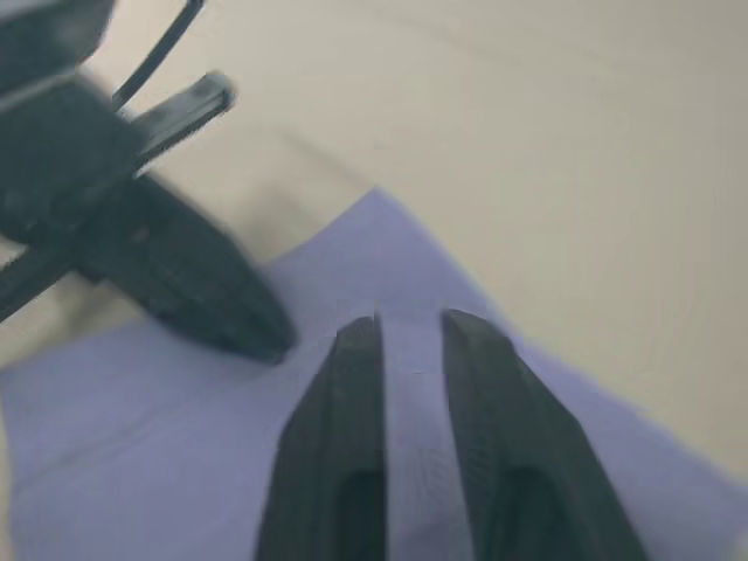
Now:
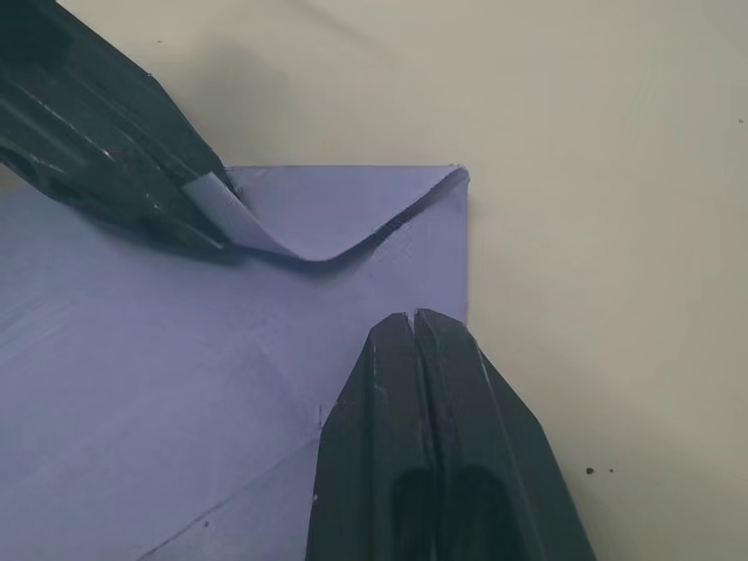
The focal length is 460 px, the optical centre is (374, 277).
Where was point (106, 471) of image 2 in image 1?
out of view
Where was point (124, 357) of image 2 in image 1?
[161, 463]
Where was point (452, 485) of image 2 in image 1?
on the gripper
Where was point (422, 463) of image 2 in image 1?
on the gripper
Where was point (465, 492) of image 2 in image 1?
on the gripper
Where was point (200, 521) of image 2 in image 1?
out of view
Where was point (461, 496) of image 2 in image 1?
on the gripper
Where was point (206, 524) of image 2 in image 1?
out of view
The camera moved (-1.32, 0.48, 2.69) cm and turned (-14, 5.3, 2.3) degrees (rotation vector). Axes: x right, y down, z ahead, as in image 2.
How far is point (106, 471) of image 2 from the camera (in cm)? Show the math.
In image 1: out of view, so can't triangulate
Depth ≈ 8.7 cm
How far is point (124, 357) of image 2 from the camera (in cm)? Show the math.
In image 1: (161, 463)
Lens distortion: small
Without the rotation = (161, 463) rotated by (14, -5.3, -2.3) degrees = (129, 356)
Parallax in x = 129 - 124 = 5 px, too small to triangulate
Depth ≈ 10.0 cm
